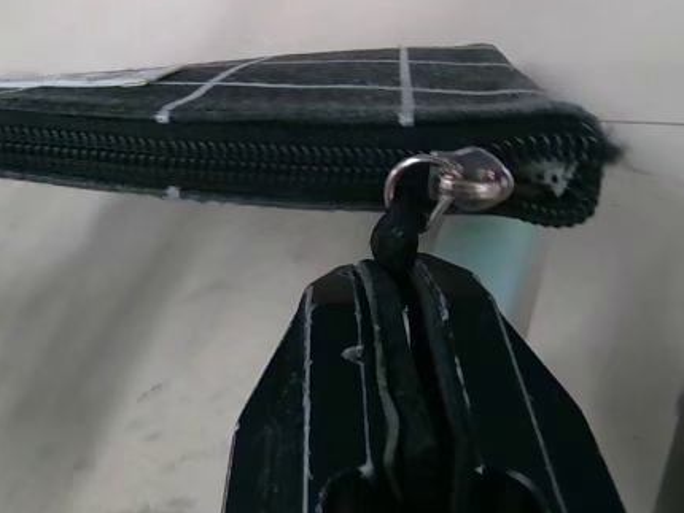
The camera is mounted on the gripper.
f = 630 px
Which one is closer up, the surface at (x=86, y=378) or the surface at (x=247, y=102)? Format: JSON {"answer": "surface at (x=247, y=102)"}
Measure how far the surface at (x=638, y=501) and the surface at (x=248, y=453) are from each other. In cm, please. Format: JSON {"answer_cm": 11.8}
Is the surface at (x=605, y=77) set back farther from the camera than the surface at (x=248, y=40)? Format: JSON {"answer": false}
